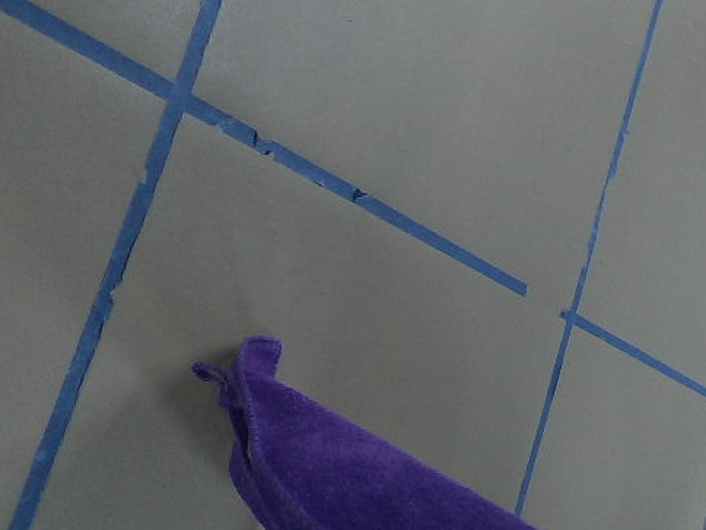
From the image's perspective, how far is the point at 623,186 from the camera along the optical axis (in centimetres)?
62.5

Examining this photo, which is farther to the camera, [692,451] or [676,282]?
[692,451]

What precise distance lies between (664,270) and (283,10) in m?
0.491

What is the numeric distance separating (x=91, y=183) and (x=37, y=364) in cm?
8.8

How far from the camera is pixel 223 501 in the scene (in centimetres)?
38.0

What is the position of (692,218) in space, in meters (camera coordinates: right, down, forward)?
(0.352, -0.048, 0.718)

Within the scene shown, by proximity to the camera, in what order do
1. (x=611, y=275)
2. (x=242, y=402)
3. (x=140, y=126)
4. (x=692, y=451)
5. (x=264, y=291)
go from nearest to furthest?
(x=140, y=126), (x=242, y=402), (x=264, y=291), (x=611, y=275), (x=692, y=451)

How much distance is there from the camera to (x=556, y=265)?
1.868 ft

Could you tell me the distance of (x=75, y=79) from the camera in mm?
310

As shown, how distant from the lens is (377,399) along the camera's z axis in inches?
17.76

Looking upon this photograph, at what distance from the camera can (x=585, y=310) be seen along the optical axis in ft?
1.984

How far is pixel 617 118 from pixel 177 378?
0.455 metres

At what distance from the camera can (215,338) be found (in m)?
0.368

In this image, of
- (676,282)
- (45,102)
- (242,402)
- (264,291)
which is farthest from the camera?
(676,282)

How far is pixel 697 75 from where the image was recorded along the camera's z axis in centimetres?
69.8

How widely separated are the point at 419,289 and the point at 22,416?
10.29 inches

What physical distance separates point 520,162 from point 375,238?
0.156m

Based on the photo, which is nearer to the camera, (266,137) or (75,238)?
(75,238)

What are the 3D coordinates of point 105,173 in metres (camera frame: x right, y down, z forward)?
(-0.119, -0.044, 0.322)

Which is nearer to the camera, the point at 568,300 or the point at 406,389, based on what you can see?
the point at 406,389

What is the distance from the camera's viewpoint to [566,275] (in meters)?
0.580

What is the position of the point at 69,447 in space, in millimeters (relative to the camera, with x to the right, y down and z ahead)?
(-138, 89, 322)

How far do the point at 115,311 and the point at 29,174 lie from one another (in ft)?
0.250
